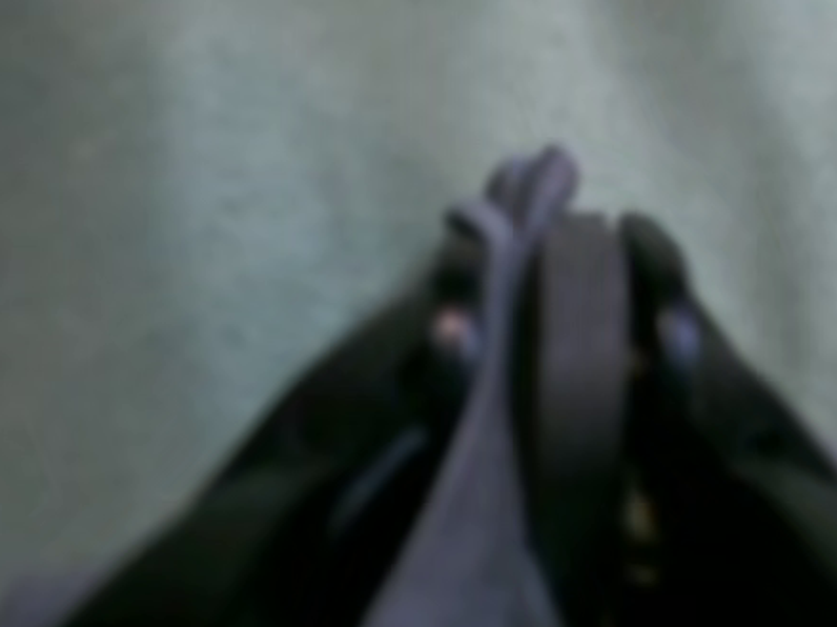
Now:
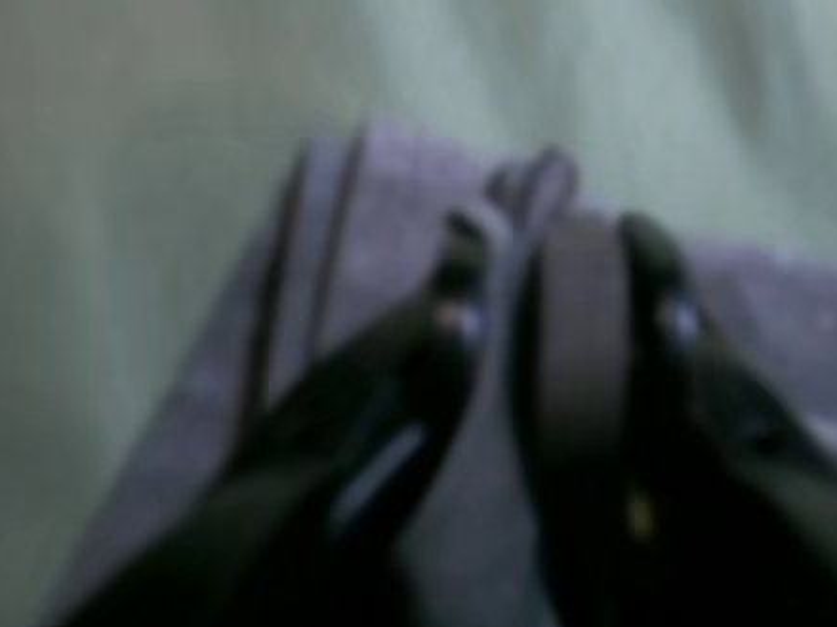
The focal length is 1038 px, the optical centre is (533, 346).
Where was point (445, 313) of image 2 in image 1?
on the gripper
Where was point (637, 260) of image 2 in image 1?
on the gripper
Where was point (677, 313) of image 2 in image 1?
on the gripper
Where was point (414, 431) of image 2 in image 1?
on the gripper
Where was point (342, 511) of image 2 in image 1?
on the gripper
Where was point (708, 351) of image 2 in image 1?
on the gripper
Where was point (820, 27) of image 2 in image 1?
out of view
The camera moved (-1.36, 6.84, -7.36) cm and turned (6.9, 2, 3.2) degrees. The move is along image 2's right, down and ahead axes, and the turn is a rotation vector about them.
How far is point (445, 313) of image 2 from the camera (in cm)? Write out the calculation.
In image 1: it moves with the camera, so can't triangulate
Depth by eye ≈ 10.7 cm
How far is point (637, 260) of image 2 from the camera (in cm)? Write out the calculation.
In image 1: it moves with the camera, so can't triangulate
Depth by eye ≈ 11.1 cm
